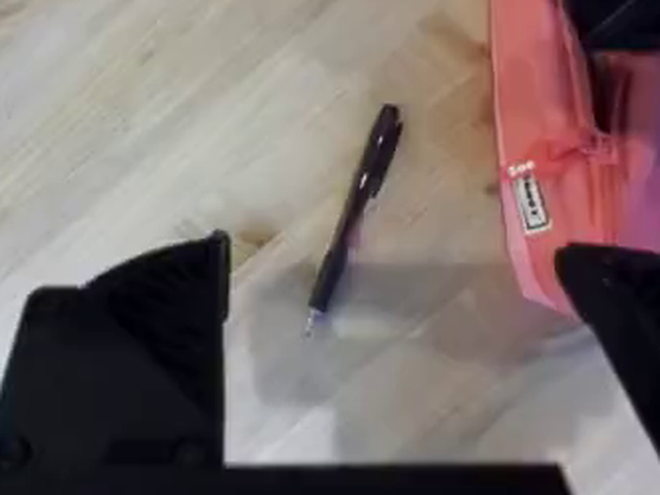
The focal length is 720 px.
### What's the length of the vector from the point at (386, 8) to the point at (289, 372)? Use meters.
0.229 metres.

### Find the pen. Give the pixel, then the depth in meters.
(352, 217), 0.427 metres

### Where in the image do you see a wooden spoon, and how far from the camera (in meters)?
The camera can't see the wooden spoon from here.

